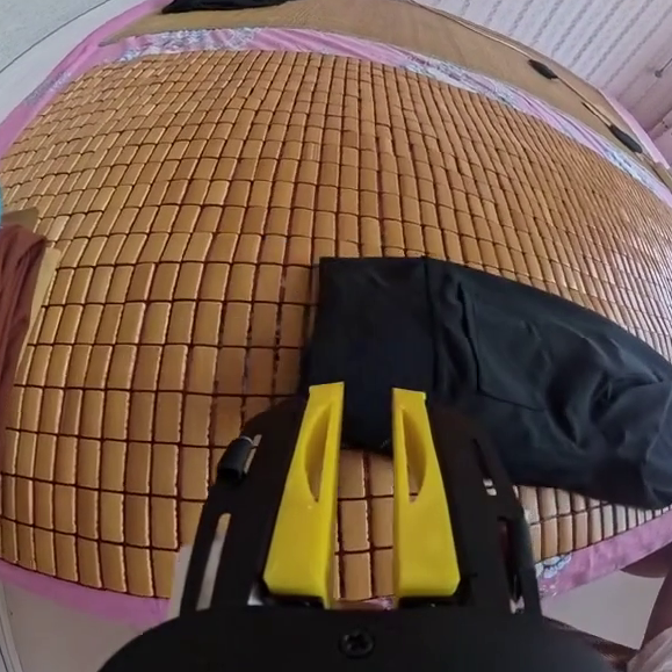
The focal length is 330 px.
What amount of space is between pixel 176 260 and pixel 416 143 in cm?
34.9

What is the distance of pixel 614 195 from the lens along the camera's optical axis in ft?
1.733

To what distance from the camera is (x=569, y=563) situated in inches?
8.76

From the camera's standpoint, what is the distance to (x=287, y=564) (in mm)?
58

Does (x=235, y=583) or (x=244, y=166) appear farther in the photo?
(x=244, y=166)

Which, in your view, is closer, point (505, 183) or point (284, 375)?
point (284, 375)

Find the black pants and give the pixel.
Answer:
[551,375]

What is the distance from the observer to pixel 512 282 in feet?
1.031

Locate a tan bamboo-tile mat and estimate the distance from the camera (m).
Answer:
(192, 201), 0.318 m

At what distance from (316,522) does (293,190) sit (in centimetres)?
34.5

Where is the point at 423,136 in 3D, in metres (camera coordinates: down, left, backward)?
(-0.301, -0.120, -0.432)

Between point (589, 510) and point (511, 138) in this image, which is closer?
point (589, 510)

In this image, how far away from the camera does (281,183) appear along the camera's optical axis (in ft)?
1.118

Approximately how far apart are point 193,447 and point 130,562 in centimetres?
10.5

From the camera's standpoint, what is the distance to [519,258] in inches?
14.29

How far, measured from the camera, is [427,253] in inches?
13.10

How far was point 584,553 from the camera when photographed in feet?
0.738

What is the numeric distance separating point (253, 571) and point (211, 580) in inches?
0.40

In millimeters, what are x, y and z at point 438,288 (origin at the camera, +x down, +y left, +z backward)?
(-45, -91, -287)
